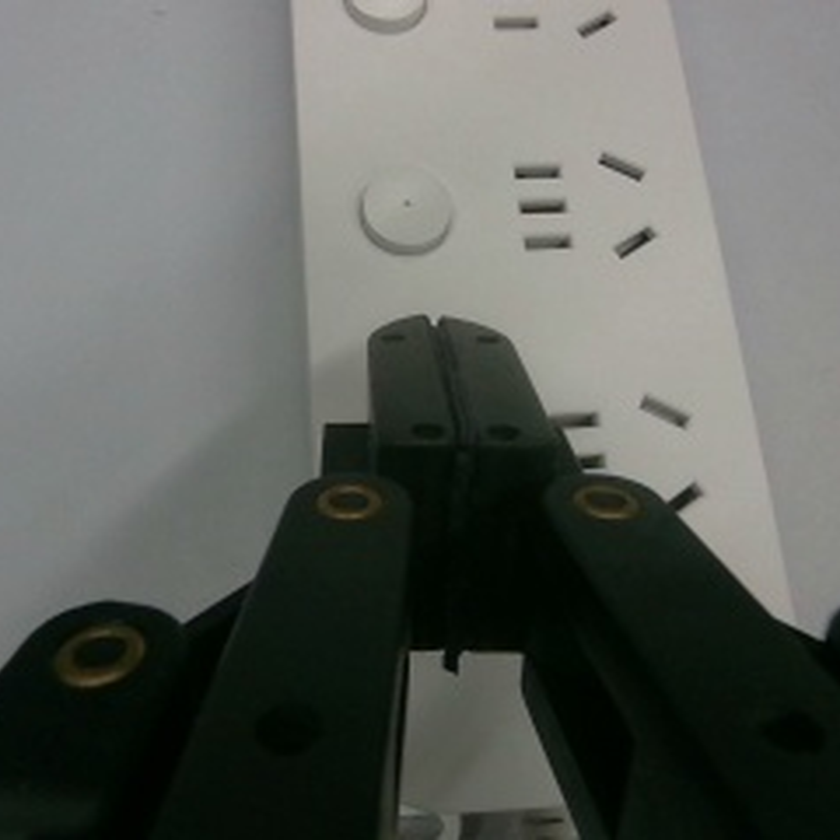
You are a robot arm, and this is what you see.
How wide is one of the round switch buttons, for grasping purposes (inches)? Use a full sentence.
From the image, the width of one of the round switch buttons is estimated at 0.6 inches.
